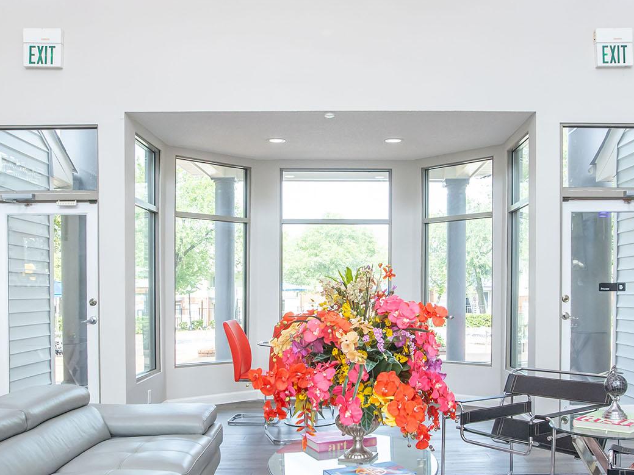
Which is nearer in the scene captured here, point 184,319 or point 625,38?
point 625,38

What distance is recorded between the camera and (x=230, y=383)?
23.8ft

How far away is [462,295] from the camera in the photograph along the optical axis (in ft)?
23.3

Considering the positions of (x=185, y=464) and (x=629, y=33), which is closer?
(x=185, y=464)

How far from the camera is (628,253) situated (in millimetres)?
5505

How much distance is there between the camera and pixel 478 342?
7.02 m

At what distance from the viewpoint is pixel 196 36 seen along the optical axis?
557cm

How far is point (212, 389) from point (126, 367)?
1692mm

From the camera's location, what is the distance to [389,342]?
2.76 m

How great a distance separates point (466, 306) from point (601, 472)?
413cm

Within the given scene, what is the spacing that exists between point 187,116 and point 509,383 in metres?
3.32

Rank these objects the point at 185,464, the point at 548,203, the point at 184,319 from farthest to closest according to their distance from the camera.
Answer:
the point at 184,319 > the point at 548,203 > the point at 185,464

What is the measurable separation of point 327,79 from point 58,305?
289 cm

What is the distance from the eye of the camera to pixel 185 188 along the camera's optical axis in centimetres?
695

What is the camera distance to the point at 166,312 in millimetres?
6799

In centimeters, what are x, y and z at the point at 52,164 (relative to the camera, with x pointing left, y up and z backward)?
(218, 59, -565)

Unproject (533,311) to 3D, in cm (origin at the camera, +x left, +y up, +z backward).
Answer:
(-178, -61, -556)

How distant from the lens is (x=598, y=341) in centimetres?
554

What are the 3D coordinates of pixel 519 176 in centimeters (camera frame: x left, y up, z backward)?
(-188, 56, -633)

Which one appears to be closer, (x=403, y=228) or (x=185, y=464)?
(x=185, y=464)

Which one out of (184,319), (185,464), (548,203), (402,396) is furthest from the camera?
(184,319)

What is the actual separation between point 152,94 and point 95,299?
5.68ft

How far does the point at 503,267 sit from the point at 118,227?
366 centimetres
